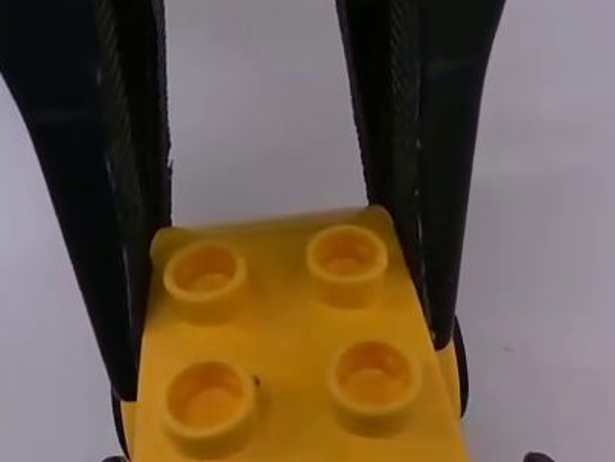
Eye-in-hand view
1. Does the gap between the lens and the spot at x=207, y=276 exceed 150 millimeters?
A. No B. Yes
A
2. What's the distance to the spot at x=38, y=44 from the camera position?
A. 63 millimeters B. 120 millimeters
A
3. If I'm looking through this camera, how far away is the spot at x=506, y=272?
A. 60 millimeters B. 93 millimeters C. 144 millimeters
C
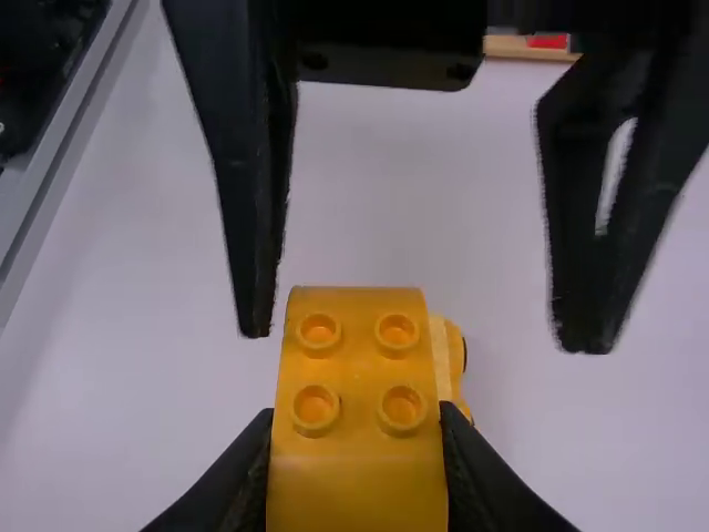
4. Does the gap between the lens and the spot at x=657, y=488 exceed 100 millimeters?
A. No B. Yes
B
5. What's the distance to the spot at x=238, y=487 from the camera position?
A. 65 millimeters B. 7 millimeters C. 15 millimeters D. 31 millimeters
A
6. If I'm looking through this camera, how far away is the spot at x=576, y=163?
A. 192 millimeters B. 113 millimeters
B
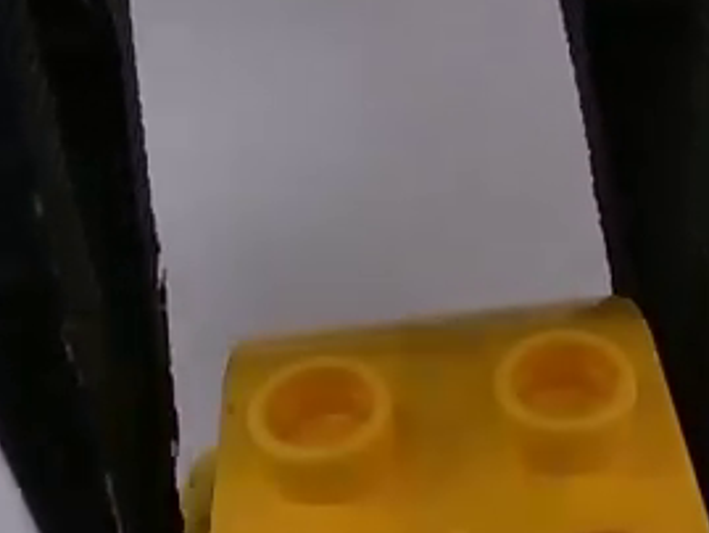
7. Does the gap between the lens and the spot at x=454, y=93 exceed 470 millimeters?
A. Yes B. No
B
8. What's the distance to the spot at x=641, y=149 from the camera position?
A. 51 millimeters B. 101 millimeters
B
9. If I'm looking through this camera, how far away is the spot at x=583, y=391?
A. 360 millimeters B. 170 millimeters C. 80 millimeters D. 38 millimeters
C
